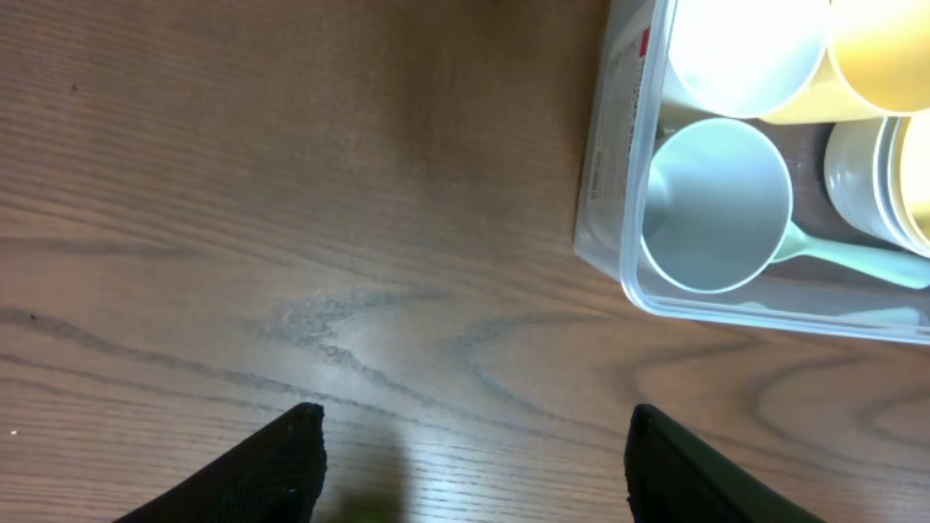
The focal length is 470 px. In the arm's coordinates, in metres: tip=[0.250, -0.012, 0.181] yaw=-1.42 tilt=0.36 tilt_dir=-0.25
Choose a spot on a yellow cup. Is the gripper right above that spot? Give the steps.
Yellow cup: pixel (869, 82)
Going straight down, the gripper lands at: (419, 279)
Offset right in the image ~ 0.212 m
Offset up in the image ~ 0.105 m
Image right, in the arm's axes = (cos(yaw), sin(yaw)) = (cos(-1.42), sin(-1.42)) = (0.150, -0.989)
Image up, in the arm's axes = (-sin(yaw), cos(yaw)) = (0.989, 0.150)
Move = offset right * image right + offset up * image up = 0.212 * (0.150, -0.989) + 0.105 * (0.989, 0.150) = (0.136, -0.194) m
Target = tip + move = (0.250, -0.012) + (0.136, -0.194) = (0.386, -0.206) m
Length of the move = sqrt(0.136**2 + (-0.194)**2) = 0.237 m
Lined up (within 0.02 m)? 0.237 >= 0.02, so no
